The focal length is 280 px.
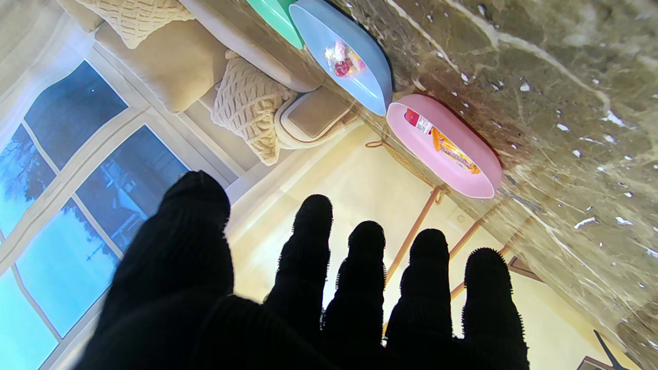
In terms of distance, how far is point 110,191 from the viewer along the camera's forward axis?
0.570 m

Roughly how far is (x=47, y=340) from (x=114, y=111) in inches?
18.52

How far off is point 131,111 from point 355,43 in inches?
23.39

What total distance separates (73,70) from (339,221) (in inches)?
27.62

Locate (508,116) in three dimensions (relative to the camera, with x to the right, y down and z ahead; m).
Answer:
(0.116, -0.048, 0.185)

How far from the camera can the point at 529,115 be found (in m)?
0.169

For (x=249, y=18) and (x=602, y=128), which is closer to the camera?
(x=602, y=128)

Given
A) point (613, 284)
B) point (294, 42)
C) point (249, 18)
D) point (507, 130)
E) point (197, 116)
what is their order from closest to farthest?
point (507, 130) → point (613, 284) → point (294, 42) → point (249, 18) → point (197, 116)

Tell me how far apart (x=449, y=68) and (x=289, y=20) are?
194 mm

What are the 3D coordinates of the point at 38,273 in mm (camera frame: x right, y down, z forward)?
(-589, 168, 551)

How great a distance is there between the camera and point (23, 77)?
2.065 feet

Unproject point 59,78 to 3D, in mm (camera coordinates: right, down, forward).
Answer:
(-628, -255, 634)

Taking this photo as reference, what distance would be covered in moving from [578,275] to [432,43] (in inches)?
13.20

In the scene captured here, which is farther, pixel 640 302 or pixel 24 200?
pixel 24 200

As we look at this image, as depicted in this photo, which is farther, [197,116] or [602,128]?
[197,116]

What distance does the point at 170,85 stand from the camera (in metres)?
0.629

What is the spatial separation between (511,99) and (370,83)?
0.153 m

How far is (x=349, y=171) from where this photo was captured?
0.625 m

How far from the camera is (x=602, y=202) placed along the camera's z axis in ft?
0.594

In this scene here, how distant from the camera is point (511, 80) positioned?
156 millimetres

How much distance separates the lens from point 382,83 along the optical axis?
262 mm

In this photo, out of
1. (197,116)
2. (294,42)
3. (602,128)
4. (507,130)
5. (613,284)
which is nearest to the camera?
(602,128)

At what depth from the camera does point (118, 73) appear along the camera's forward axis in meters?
0.631
